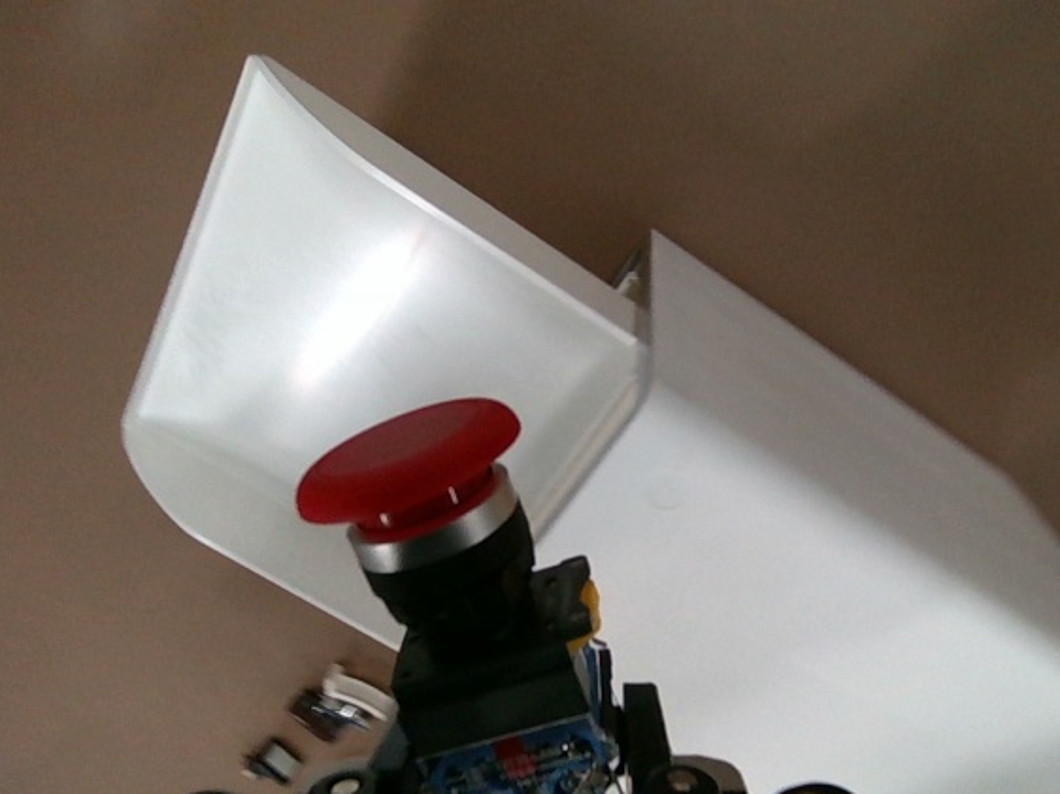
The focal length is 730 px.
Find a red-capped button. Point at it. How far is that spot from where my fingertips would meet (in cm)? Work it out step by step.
Where the fingertips would meet: pixel (531, 721), depth ≈ 16.4 cm
Red-capped button: pixel (400, 479), depth ≈ 11.1 cm
Forward = object depth − fingertip depth = 11.1 − 16.4 = -5.3 cm
Right of the fingertips ≈ -1.6 cm
Down from the fingertips ≈ -5.6 cm
Straight-line distance = √(forward² + right² + down²) = √((-5.3)² + (-1.6)² + (-5.6)²) = 7.9 cm
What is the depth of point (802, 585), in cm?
30.7
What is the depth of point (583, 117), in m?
0.49
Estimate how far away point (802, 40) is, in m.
0.45
